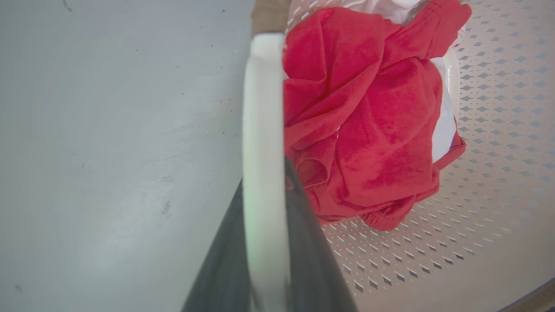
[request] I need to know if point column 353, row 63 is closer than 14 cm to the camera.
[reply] Nope.
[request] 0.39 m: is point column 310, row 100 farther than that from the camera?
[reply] Nope.
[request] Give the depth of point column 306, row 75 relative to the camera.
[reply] Roughly 19.1 cm.
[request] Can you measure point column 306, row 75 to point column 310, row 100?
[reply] Roughly 2.4 cm.
